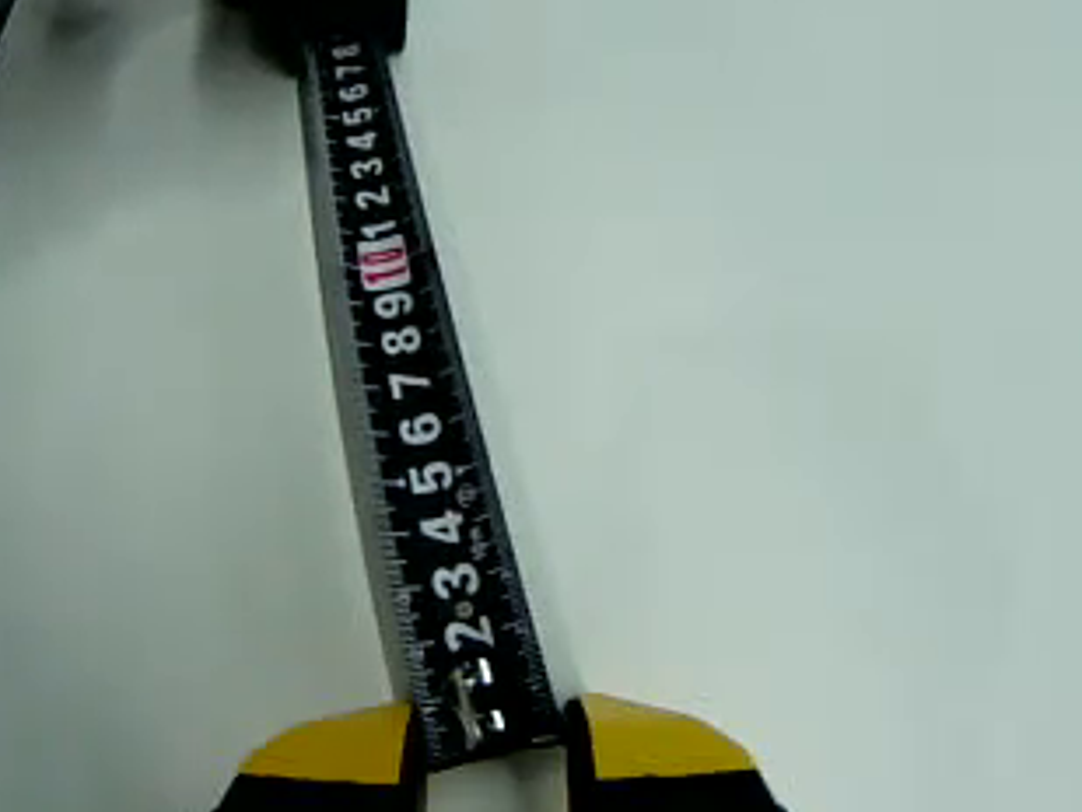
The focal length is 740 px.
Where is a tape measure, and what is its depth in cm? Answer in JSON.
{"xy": [439, 547], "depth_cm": 12.9}
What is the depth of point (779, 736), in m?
0.123
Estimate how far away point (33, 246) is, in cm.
18.1
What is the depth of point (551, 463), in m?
0.151
